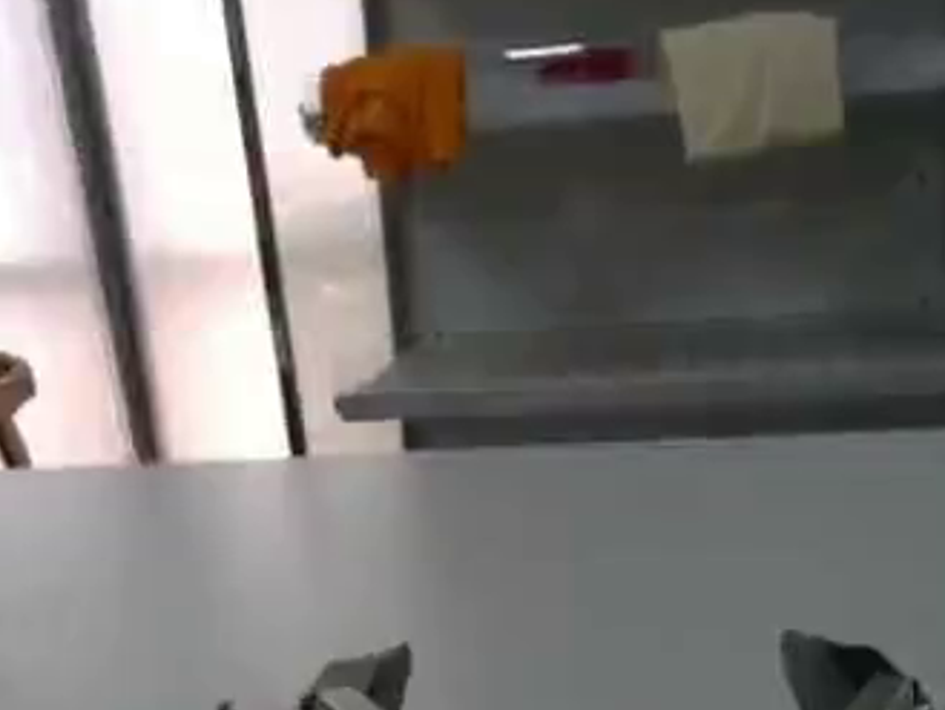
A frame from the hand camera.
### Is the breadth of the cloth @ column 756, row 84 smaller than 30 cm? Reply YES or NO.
YES

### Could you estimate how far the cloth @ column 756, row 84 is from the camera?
approximately 44 in

